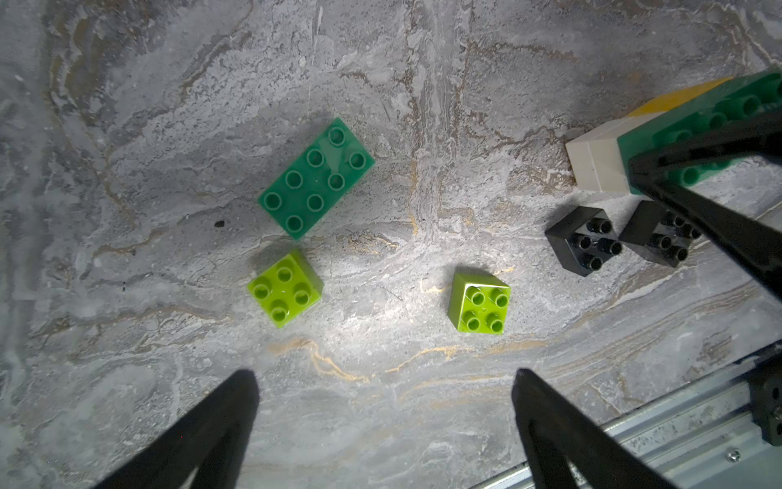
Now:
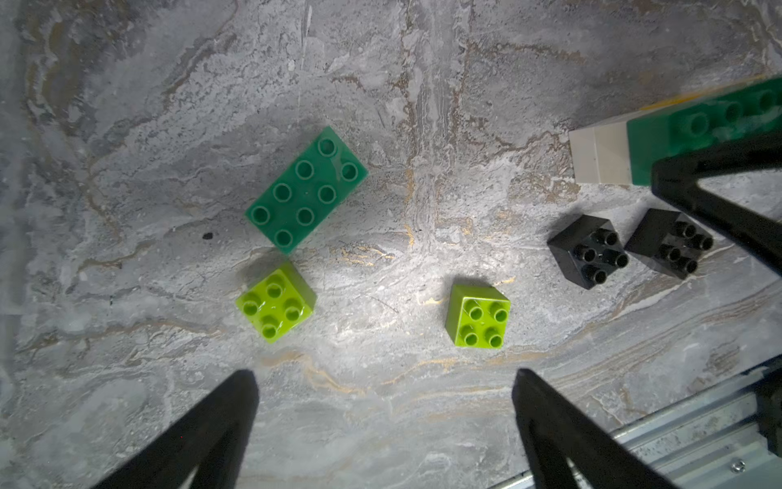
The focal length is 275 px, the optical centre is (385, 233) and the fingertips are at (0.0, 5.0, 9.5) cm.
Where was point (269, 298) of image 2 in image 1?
[279, 282]
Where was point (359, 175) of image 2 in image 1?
[367, 164]
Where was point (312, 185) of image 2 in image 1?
[322, 173]
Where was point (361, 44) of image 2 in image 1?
[368, 42]
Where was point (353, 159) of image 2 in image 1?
[361, 148]
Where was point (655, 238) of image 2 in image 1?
[647, 227]
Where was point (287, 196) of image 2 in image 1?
[298, 183]
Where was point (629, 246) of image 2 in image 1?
[623, 236]
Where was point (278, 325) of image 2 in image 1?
[287, 311]
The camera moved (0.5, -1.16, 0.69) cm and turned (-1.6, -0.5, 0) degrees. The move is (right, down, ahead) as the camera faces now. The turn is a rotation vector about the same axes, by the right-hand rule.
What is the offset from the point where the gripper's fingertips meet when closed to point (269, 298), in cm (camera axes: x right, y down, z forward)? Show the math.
Match in image 1: (279, 282)
Lens distortion: small
Corrected for the turn = (279, 282) rotated by (1.6, 0.5, 0) degrees = (282, 274)
Shift in y = 274 - 298 = -24 px
Pixels from centre = 274 - 233 = 41 px
Depth = (focal length × move down - pixels from centre × move ahead) / shift = (275 × (-1.16) - 41 × 0.69) / (-24) = (-319 - 28.29) / (-24) = -347.29 / (-24) = 14.5 cm
Right of the camera = (x - centre x) × depth / focal length = (269 - 385) × 14.5 / 275 = -6.1 cm
Down from the camera = (y - centre y) × depth / focal length = (298 - 233) × 14.5 / 275 = 3.4 cm
From the fingertips = (right, down, depth) - fingertips = (-6.1, 3.4, 14.5) - (0.0, 5.0, 9.5) = (-6.1, -1.6, 5.0) cm
Between the fingers? no
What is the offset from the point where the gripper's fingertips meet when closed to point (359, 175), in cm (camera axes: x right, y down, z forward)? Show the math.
Match in image 1: (367, 164)
Lens distortion: small
Corrected for the turn = (367, 164) rotated by (1.6, 0.5, 0) degrees = (369, 156)
Shift in y = 156 - 175 = -19 px
Pixels from centre = 156 - 233 = -77 px
Depth = (focal length × move down - pixels from centre × move ahead) / shift = (275 × (-1.16) - (-77) × 0.69) / (-19) = (-319 - (-53.13)) / (-19) = -265.87 / (-19) = 14.0 cm
Right of the camera ≈ -1.3 cm
Down from the camera ≈ -2.7 cm
From the fingertips = (right, down, depth) - fingertips = (-1.3, -2.7, 14.0) - (0.0, 5.0, 9.5) = (-1.3, -7.7, 4.5) cm
Between the fingers? no
